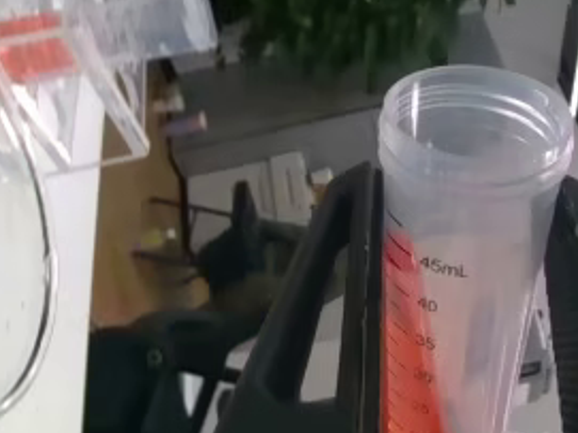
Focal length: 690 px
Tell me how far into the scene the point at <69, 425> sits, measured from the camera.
It's 0.383 m away.

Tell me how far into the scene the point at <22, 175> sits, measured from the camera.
It's 0.405 m away.

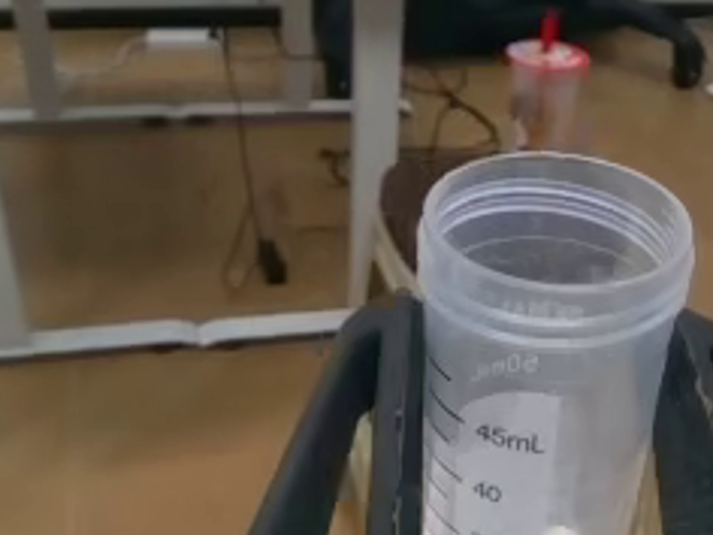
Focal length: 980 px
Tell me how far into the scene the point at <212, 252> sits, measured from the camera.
It's 1.983 m away.

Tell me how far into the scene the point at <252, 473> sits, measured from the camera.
It's 1.448 m away.

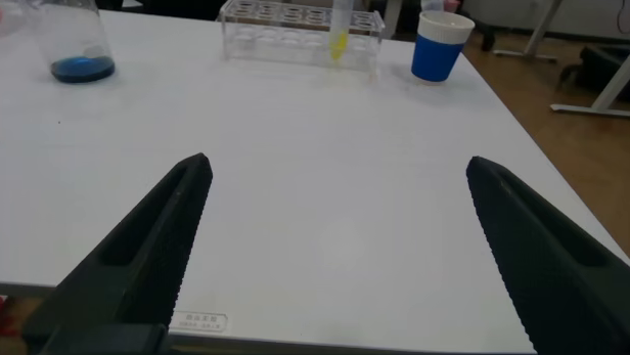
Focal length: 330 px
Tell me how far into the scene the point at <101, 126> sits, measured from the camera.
It's 0.362 m away.

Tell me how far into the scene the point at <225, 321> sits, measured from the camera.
It's 0.219 m away.

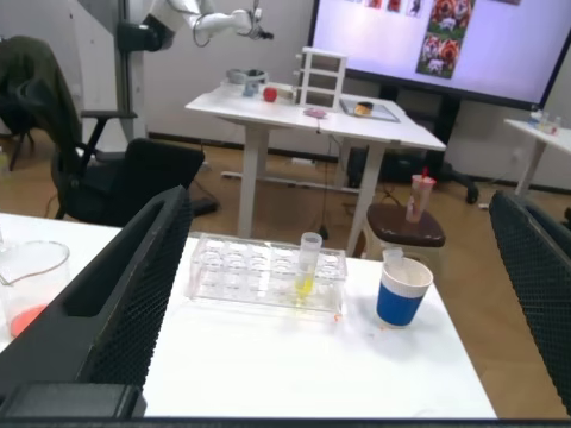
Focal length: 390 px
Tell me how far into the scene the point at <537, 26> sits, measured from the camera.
It's 2.630 m away.

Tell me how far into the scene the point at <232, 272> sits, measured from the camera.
It's 0.597 m away.

